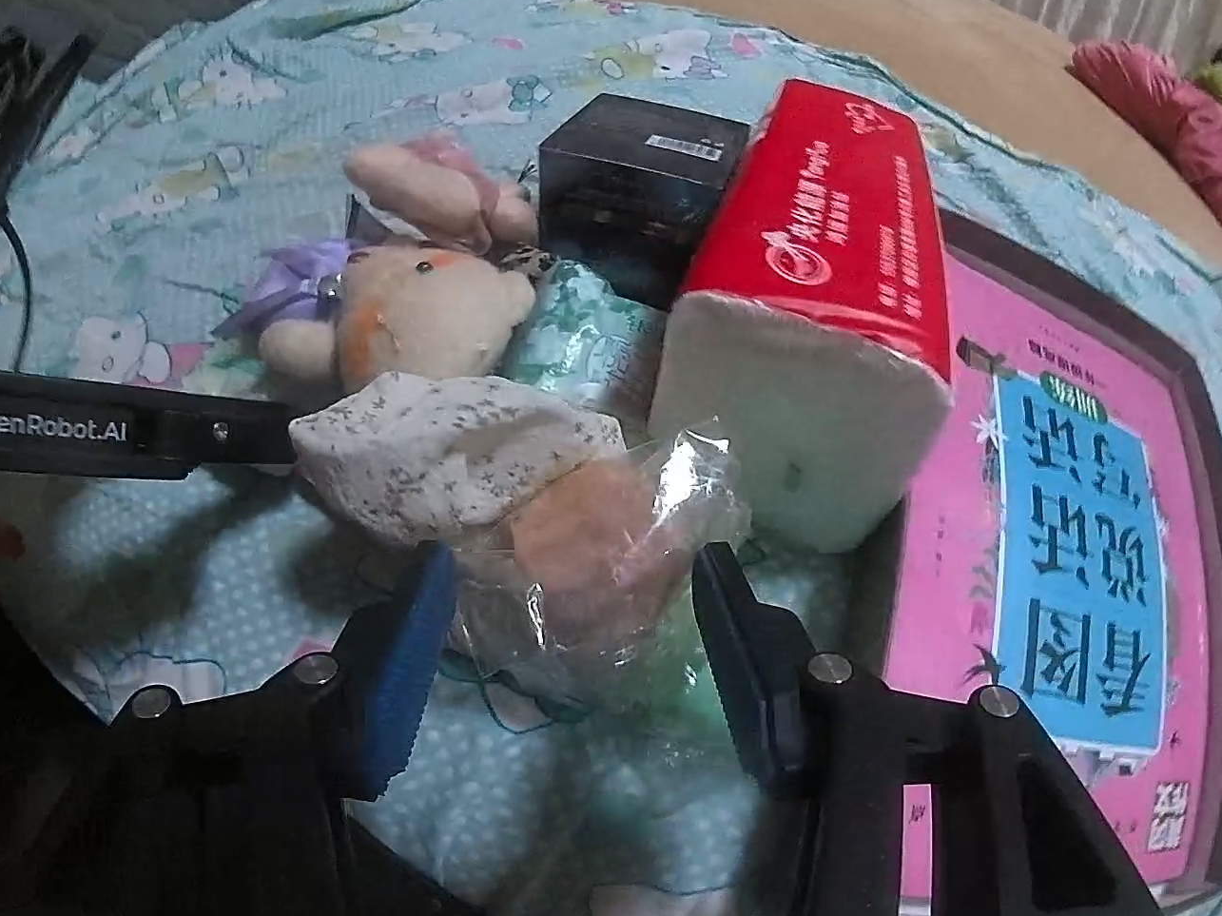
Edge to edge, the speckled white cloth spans 1.4in.
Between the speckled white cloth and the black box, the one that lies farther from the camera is the black box.
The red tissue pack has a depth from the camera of 5.1in.
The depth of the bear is 5.7in.
